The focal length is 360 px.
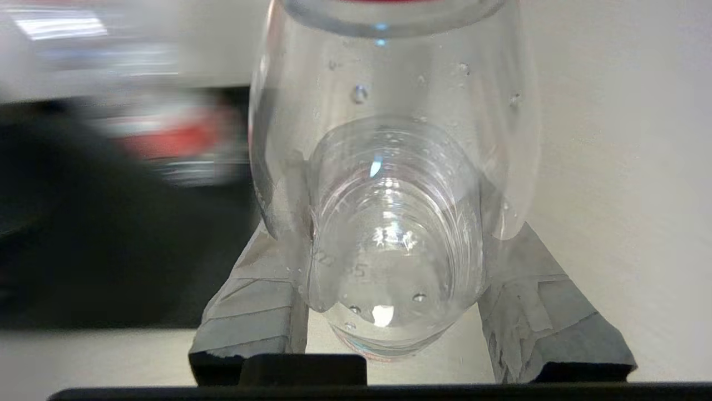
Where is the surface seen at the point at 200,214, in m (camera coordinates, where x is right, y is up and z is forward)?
(-0.136, -0.011, 0.308)

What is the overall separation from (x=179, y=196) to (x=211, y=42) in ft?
0.597

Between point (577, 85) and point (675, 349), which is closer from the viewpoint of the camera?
point (675, 349)

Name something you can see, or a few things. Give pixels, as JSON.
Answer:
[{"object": "bottle", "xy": [389, 184]}]

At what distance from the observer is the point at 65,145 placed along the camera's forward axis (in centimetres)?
33.5

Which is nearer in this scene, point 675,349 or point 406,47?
point 675,349

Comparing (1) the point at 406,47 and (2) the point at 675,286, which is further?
(1) the point at 406,47

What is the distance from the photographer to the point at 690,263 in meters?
0.278

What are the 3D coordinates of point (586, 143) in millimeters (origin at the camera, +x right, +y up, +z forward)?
(208, 53, 323)

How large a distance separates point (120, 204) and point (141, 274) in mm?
69

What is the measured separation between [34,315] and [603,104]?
1.712 feet

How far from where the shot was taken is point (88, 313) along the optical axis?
0.276m

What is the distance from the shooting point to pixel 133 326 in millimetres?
272

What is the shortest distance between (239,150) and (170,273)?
0.398 feet

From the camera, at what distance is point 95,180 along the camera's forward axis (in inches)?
12.58

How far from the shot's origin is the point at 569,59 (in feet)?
1.182

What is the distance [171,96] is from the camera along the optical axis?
1.163 ft

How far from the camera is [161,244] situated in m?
0.298
